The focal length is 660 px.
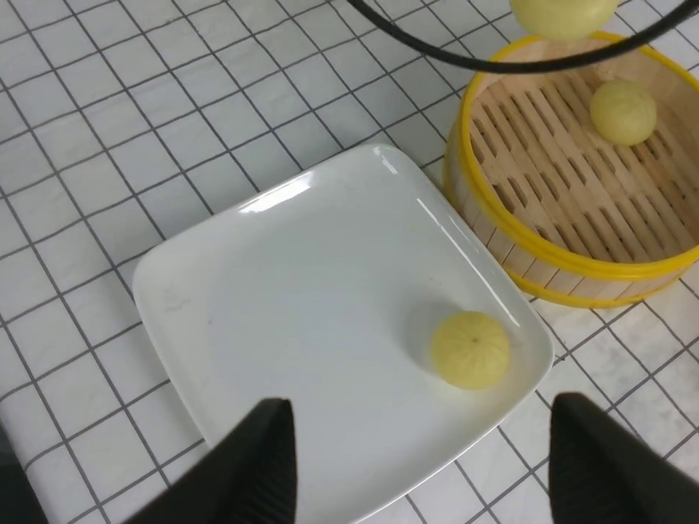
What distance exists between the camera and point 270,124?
0.58 metres

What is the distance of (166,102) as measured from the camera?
22.95 inches

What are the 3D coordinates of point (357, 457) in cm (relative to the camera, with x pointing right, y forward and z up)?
(0.6, 44.2, -13.1)

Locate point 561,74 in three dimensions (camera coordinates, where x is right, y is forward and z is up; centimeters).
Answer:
(18.8, 57.8, 16.6)

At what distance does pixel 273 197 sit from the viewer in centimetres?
52.3

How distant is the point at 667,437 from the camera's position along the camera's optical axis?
461mm

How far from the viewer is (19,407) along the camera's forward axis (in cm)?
45.5

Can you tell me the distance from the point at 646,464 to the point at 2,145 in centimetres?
57.7

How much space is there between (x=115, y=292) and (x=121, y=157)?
0.402ft

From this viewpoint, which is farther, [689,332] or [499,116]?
[499,116]

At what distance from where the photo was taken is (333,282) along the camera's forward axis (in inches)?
19.80

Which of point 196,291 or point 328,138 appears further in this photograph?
point 328,138

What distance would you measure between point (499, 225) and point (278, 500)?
395 mm

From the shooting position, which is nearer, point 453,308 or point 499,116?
point 453,308

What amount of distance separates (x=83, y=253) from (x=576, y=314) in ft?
1.24

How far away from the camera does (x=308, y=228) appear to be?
52.4 cm

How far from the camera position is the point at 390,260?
0.51 m

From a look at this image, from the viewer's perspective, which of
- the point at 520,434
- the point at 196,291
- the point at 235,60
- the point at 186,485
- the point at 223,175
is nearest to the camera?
the point at 186,485

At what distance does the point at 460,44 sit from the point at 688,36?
238 mm

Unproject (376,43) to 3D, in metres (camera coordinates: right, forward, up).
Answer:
(0.025, 0.629, 0.207)

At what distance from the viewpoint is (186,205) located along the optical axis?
1.755ft

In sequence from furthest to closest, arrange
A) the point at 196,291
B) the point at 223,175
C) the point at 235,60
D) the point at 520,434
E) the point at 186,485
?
the point at 235,60
the point at 223,175
the point at 196,291
the point at 520,434
the point at 186,485

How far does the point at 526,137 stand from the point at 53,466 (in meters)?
0.43
